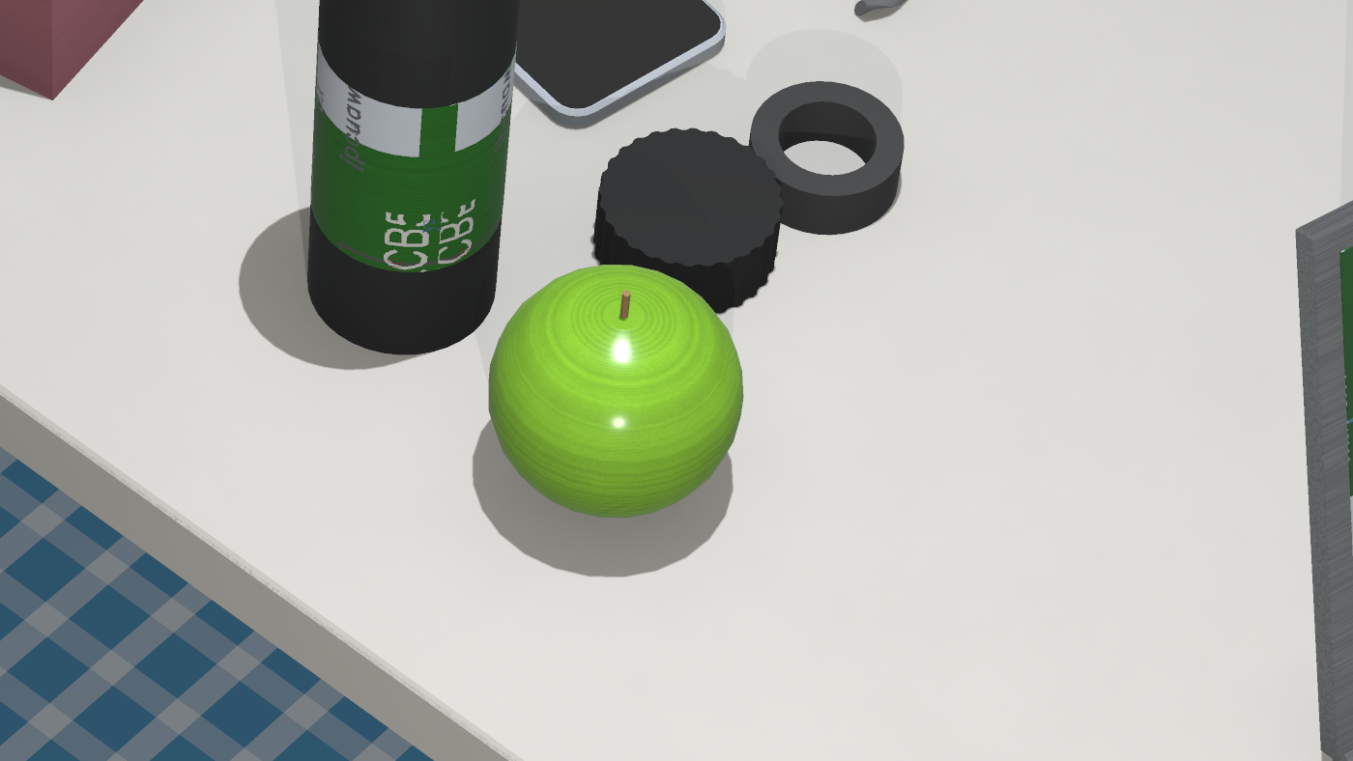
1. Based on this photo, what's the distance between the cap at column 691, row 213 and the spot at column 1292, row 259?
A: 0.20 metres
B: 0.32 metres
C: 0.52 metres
A
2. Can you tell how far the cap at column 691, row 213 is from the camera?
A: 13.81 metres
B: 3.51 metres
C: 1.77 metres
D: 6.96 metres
C
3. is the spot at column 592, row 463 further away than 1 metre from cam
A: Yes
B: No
A
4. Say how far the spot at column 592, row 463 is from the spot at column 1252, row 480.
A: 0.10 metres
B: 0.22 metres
B
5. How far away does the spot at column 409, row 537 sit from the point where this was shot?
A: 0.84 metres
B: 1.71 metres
B
